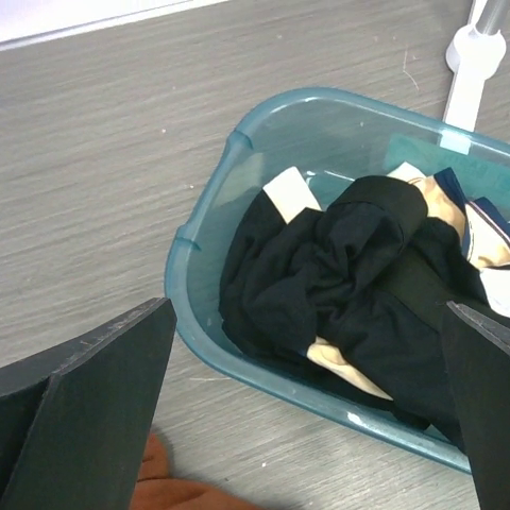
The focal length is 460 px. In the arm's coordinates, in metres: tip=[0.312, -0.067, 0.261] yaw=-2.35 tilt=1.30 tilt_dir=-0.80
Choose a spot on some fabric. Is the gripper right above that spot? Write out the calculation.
Fabric: pixel (179, 489)
Going straight down, the gripper lands at: (297, 390)
Offset right in the picture: about -0.084 m
Offset up in the picture: about -0.060 m
Picture right, in the arm's axes = (cos(yaw), sin(yaw)) = (cos(-2.35), sin(-2.35)) = (-0.703, -0.711)
Picture up, in the arm's axes = (-sin(yaw), cos(yaw)) = (0.711, -0.703)
Move = offset right * picture right + offset up * picture up = -0.084 * (-0.703, -0.711) + (-0.060) * (0.711, -0.703) = (0.016, 0.102) m
Target = tip + move = (0.312, -0.067) + (0.016, 0.102) = (0.328, 0.035) m
Length of the move = sqrt(0.016^2 + 0.102^2) = 0.103 m
Lined up (within 0.02 m)? 0.103 >= 0.02, so no
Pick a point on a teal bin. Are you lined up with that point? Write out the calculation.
Teal bin: pixel (326, 132)
Going straight down, the gripper lands at: (297, 390)
Offset right in the picture: about 0.025 m
Offset up in the picture: about 0.225 m
Picture right, in the arm's axes = (cos(yaw), sin(yaw)) = (cos(-2.35), sin(-2.35)) = (-0.703, -0.711)
Picture up, in the arm's axes = (-sin(yaw), cos(yaw)) = (0.711, -0.703)
Move = offset right * picture right + offset up * picture up = 0.025 * (-0.703, -0.711) + 0.225 * (0.711, -0.703) = (0.142, -0.176) m
Target = tip + move = (0.312, -0.067) + (0.142, -0.176) = (0.454, -0.243) m
Length of the move = sqrt(0.142^2 + (-0.176)^2) = 0.226 m
Lined up (within 0.02 m)? 0.226 >= 0.02, so no
